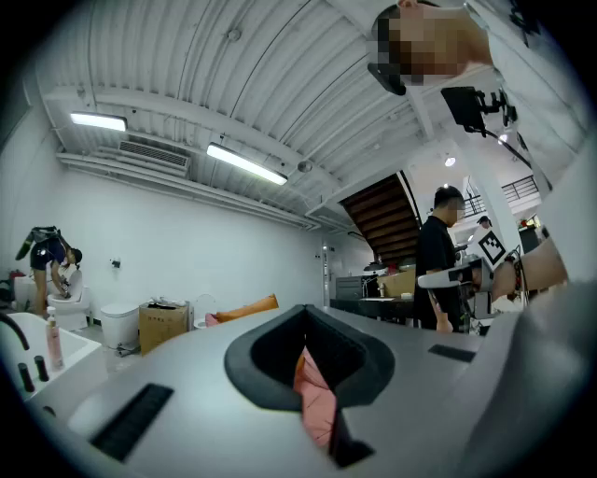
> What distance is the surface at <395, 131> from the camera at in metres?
around 1.45 meters
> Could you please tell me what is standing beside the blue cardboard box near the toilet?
The cardboard box is actually brown, and a white toilet stands beside it.
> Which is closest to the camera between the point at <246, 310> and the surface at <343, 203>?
the point at <246, 310>
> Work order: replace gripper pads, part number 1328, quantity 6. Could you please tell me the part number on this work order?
Part number 1328
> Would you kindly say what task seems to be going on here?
People seem to be operating or testing hand-held grippers in a room set up with bathroom fixtures.
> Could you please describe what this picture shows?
A fisheye view over a grey gripper with black jaws shows a white-walled room with several people, toilets, a cardboard box, a sink and a wooden staircase.
